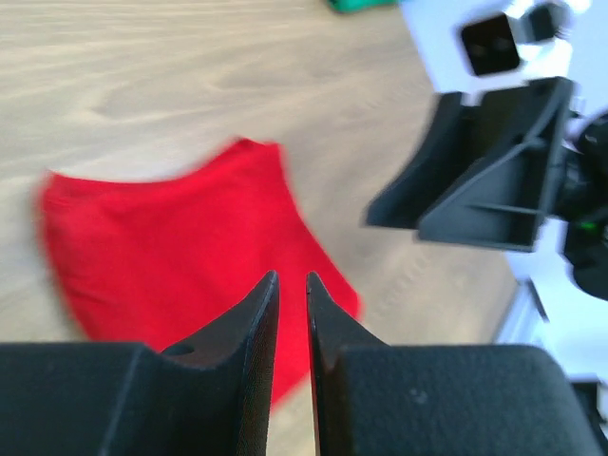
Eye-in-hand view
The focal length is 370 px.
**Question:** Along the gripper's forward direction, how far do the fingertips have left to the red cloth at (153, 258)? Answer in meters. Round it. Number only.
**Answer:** 0.07

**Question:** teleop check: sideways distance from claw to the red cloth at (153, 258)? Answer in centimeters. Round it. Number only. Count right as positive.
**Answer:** -10

